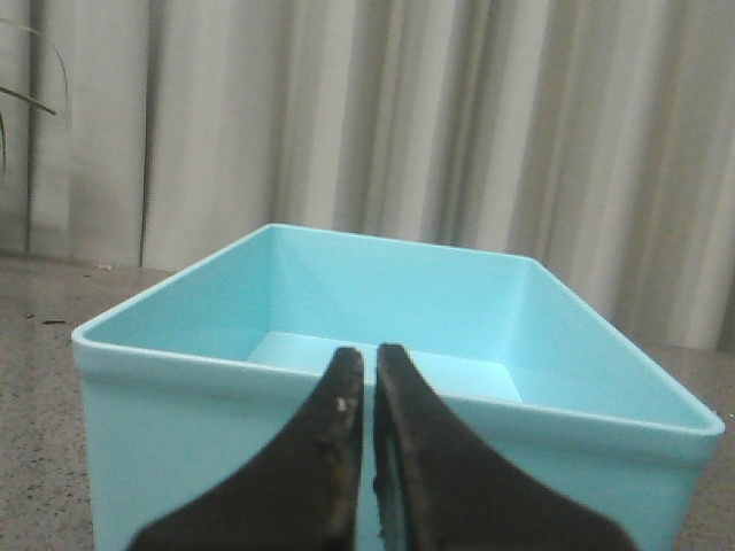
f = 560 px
How far in front of the tool tip does the blue box at (202,364) sit along the approach axis, ignoring sideways offset? Answer in a sentence. The blue box at (202,364) lies ahead of the gripper tips, along the gripper axis, by 82 millimeters.
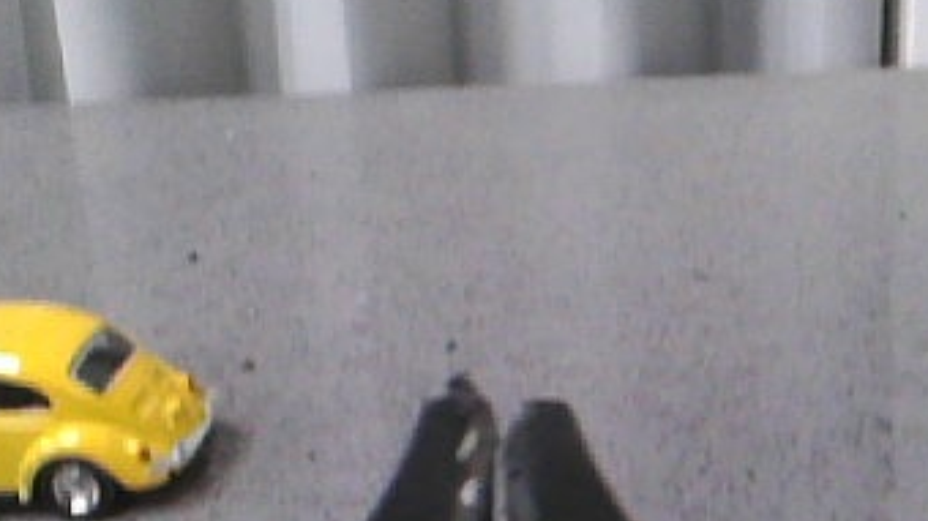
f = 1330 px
How far in front of the tool tip does the yellow car at (23,399) sit along the approach axis, ignoring sideways offset? Answer in a sentence. The yellow car at (23,399) lies ahead of the gripper tips, along the gripper axis, by 183 millimeters.
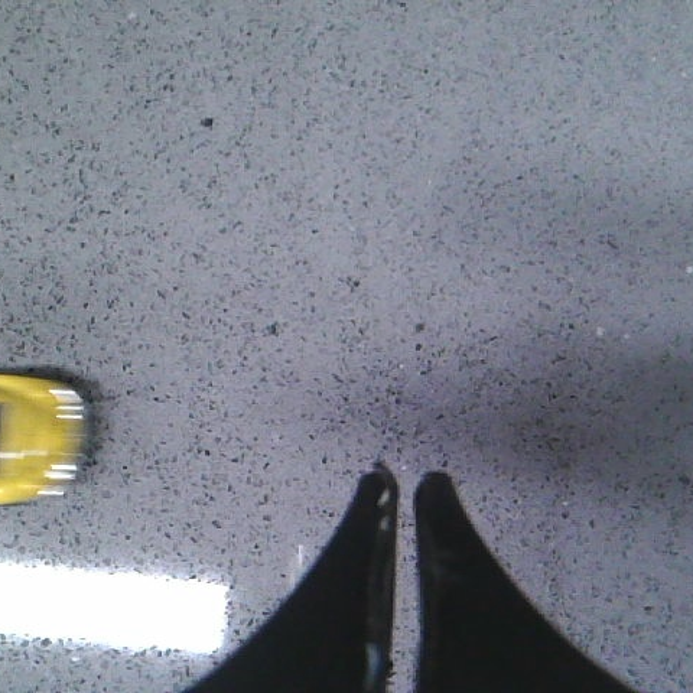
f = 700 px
How far in front of the tool tip does the yellow car at (10,432) sit along the approach axis, ignoring sideways offset? Answer in a sentence. The yellow car at (10,432) lies ahead of the gripper tips, along the gripper axis, by 122 millimeters.
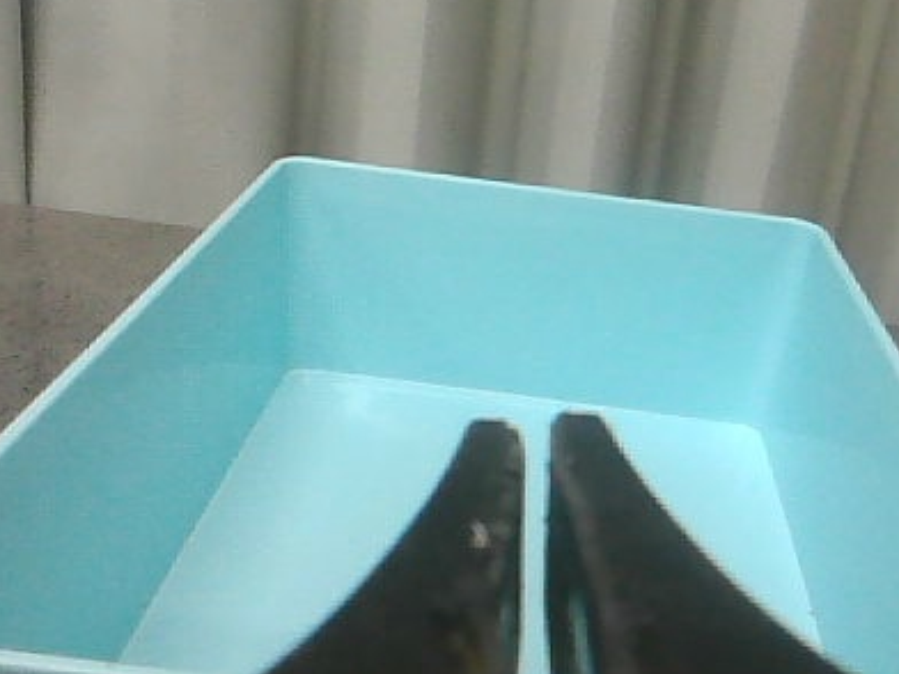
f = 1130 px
How far in front of the tool tip does the blue box at (219,471) sit along the approach axis, ignoring sideways offset? Answer in a sentence. The blue box at (219,471) lies ahead of the gripper tips, along the gripper axis, by 276 millimeters.
